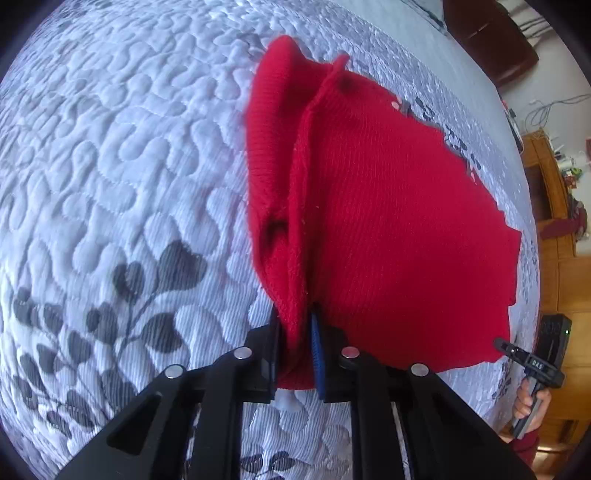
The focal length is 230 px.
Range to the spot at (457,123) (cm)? 28.8 centimeters.
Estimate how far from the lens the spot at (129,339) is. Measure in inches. 3.2 inches.
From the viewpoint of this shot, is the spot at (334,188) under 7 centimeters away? Nope.
